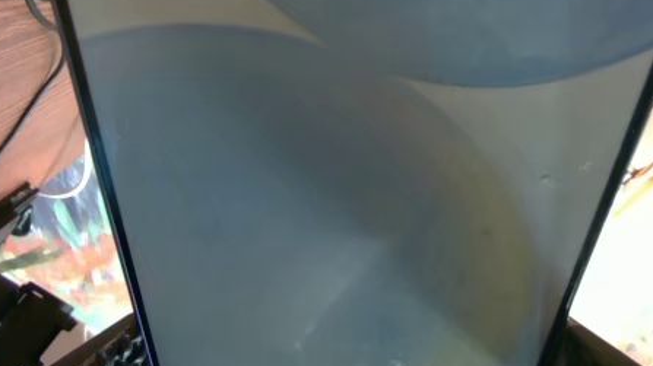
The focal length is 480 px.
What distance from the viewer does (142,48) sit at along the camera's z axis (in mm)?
63

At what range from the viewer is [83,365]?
6.5cm

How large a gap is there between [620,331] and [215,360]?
1336mm

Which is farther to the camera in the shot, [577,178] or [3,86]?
[3,86]

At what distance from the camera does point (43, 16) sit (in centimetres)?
34.9

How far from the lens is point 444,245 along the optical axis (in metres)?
0.074

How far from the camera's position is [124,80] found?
0.065 metres

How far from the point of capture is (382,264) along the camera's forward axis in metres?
0.076

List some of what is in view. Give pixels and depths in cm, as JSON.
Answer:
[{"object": "phone", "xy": [344, 171], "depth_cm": 6.9}]

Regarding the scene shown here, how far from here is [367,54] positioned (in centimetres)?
6.1

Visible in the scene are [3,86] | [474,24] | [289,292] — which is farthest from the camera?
[3,86]

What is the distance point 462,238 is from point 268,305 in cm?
3.4

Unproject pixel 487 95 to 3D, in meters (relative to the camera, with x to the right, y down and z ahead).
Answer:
(0.021, -0.012, 0.062)

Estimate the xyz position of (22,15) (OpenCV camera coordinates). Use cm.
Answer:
(-21.4, -11.8, 33.0)

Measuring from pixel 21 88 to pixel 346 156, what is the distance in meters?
0.445

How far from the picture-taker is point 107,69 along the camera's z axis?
0.064 metres

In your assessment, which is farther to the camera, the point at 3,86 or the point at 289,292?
the point at 3,86
